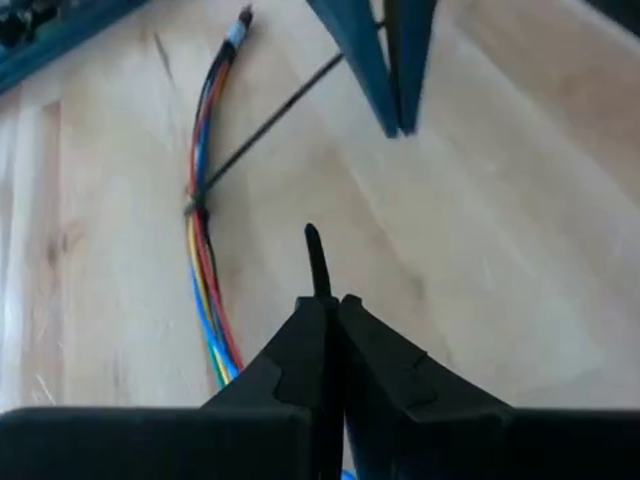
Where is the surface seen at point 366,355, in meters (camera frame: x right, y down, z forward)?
(0.008, 0.020, 0.074)

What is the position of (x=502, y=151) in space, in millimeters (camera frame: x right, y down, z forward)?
(81, -40, 200)

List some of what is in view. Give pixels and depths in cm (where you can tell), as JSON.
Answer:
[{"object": "cables", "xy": [204, 160]}, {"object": "thin dark strip", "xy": [315, 260]}, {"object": "dark ziptie", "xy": [198, 207], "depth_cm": 23.6}]

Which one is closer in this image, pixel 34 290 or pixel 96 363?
pixel 96 363

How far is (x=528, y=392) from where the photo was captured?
0.15 m

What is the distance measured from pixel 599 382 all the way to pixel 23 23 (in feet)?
1.57

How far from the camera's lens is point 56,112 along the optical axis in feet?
1.09

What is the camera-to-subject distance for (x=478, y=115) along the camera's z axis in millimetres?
213

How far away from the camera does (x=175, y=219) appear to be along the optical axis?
0.785 ft

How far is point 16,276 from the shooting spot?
0.842 ft

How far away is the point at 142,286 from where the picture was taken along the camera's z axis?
0.22 meters

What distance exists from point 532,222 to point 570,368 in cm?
5.8

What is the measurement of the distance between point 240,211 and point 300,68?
10.3 cm

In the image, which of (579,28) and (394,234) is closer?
(394,234)

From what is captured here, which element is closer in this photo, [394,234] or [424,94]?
[394,234]

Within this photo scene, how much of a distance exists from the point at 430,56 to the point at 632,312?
0.16 meters

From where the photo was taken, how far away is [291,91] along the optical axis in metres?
0.26

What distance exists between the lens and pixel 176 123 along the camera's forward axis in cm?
27.8
